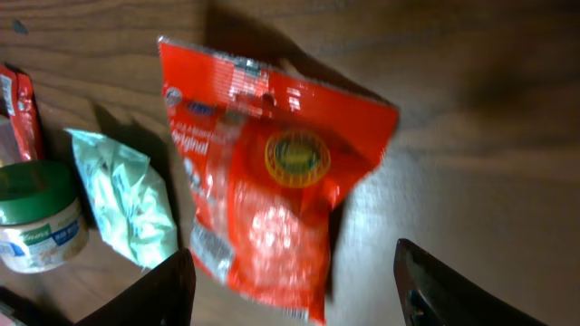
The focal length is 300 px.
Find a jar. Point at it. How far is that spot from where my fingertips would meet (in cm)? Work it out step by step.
Where the fingertips would meet: at (286, 269), depth: about 9.5 cm
Jar: at (43, 226), depth: about 24.6 cm
Ahead = object depth - fingertip depth = 24.6 - 9.5 = 15.1 cm
Right of the fingertips: about -20.6 cm
Down from the fingertips: about 2.1 cm
Straight-line distance = sqrt(ahead^2 + right^2 + down^2) = sqrt(15.1^2 + (-20.6)^2 + 2.1^2) = 25.6 cm
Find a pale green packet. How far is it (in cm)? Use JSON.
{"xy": [123, 184], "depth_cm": 20.3}
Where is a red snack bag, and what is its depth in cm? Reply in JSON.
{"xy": [281, 139], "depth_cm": 13.2}
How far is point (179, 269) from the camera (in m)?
0.084
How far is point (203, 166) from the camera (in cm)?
14.2
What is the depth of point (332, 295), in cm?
19.7
